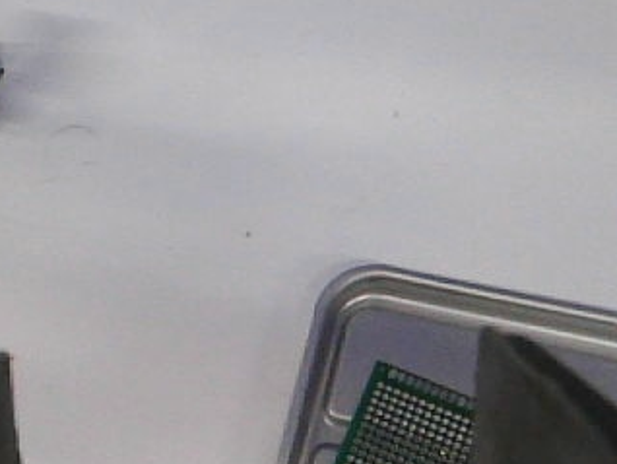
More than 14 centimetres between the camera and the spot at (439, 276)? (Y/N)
Y
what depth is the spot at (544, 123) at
32.8 centimetres
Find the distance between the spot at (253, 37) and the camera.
35.6 centimetres
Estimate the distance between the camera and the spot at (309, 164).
32.7 centimetres
